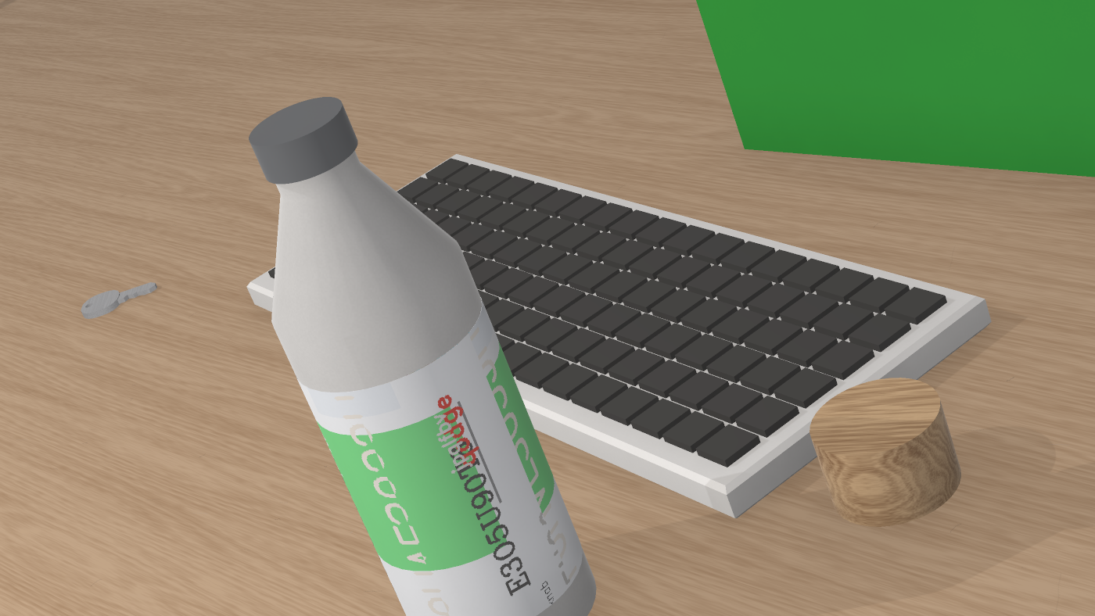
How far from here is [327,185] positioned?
623 mm

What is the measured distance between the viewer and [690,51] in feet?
3.58

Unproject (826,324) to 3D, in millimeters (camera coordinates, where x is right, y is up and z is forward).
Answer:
(103, -6, 772)

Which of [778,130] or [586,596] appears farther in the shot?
[778,130]

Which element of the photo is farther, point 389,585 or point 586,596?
point 389,585

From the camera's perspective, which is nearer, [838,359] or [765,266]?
[838,359]

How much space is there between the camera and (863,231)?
0.86 metres

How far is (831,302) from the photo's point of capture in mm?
784

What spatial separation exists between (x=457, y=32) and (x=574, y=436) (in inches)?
20.12

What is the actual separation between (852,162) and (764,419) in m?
0.22

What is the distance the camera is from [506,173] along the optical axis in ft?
3.28

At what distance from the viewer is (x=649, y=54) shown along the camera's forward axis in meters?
1.11

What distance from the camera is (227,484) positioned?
85.6cm

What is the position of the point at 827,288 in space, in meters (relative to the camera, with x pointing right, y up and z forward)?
(0.106, 0.007, 0.794)

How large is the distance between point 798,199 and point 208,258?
328 mm

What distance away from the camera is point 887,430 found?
677 millimetres

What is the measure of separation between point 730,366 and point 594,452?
59 millimetres
